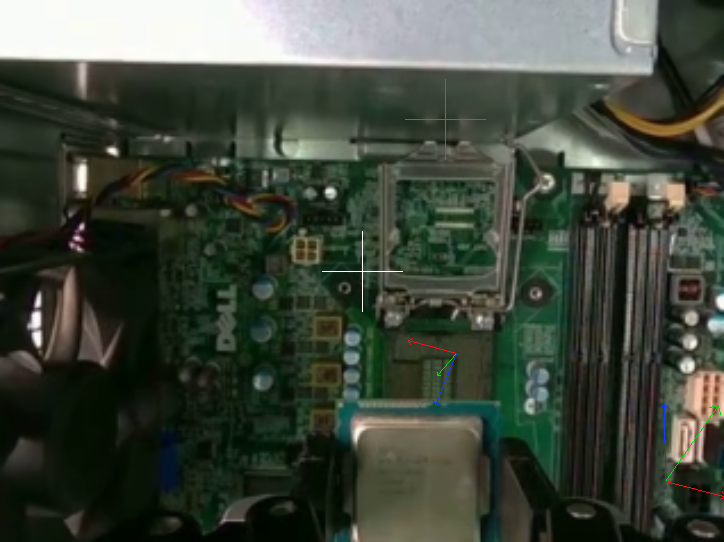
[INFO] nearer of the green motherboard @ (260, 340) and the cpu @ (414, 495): the cpu
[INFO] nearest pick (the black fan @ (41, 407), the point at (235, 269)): the black fan @ (41, 407)
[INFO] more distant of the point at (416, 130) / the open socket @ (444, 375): the open socket @ (444, 375)
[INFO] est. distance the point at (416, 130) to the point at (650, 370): 13.2cm
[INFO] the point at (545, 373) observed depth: 26.0cm
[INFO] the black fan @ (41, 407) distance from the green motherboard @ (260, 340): 10.8cm
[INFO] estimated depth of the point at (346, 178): 25.8cm
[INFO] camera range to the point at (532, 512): 11.6cm
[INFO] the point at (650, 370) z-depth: 25.7cm
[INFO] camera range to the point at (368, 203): 26.0cm
